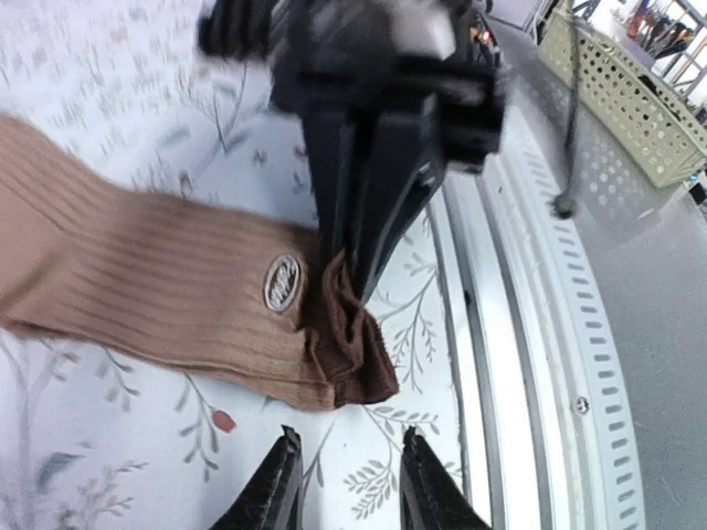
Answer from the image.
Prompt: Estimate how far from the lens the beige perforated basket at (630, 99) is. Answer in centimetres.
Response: Roughly 35.6 centimetres

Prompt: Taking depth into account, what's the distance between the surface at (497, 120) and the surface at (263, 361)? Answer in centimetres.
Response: Roughly 13.2 centimetres

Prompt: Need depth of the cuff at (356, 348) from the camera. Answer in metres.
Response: Roughly 0.140 metres

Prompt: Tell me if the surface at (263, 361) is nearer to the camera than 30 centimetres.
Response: Yes

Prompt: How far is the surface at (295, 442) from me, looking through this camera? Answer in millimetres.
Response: Roughly 89 millimetres

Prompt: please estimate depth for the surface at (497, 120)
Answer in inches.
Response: Roughly 5.3 inches

